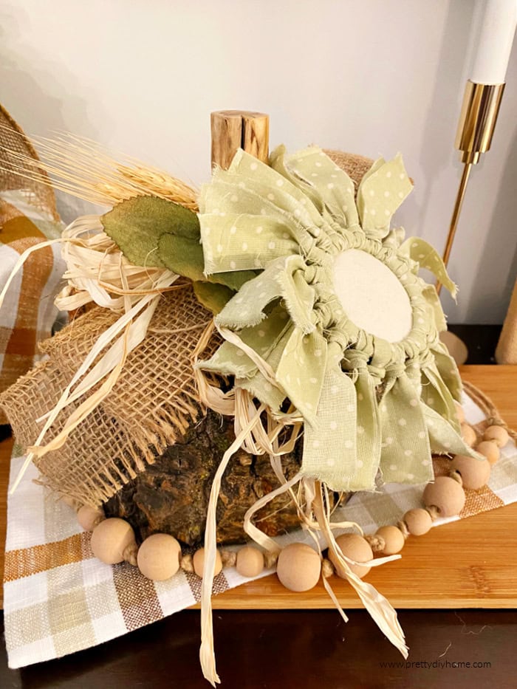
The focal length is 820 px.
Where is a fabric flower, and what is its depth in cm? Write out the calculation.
Location: (317, 327)
Edge pixels: (244, 153), (406, 481)
Apparent size = √((406 − 244)² + (481 − 153)²) = 366 px
Real size ≈ 17.4 cm
Depth = focal length × real size / apparent size = 820 × 17.4 / 366 = 39.0 cm
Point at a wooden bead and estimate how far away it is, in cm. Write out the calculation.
Location: (159, 557)
Edge pixels: (152, 580), (166, 533)
Apparent size = √((166 − 152)² + (580 − 533)²) = 49 px
Real size ≈ 2.5 cm
Depth = focal length × real size / apparent size = 820 × 2.5 / 49 = 41.8 cm
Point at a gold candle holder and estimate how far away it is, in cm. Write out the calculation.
Location: (473, 141)
Edge pixels: (438, 292), (487, 83)
Apparent size = √((487 − 438)² + (292 − 83)²) = 215 px
Real size ≈ 14.0 cm
Depth = focal length × real size / apparent size = 820 × 14.0 / 215 = 53.4 cm
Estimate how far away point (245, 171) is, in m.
0.40
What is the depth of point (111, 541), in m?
0.43
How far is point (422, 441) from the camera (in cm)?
40.0
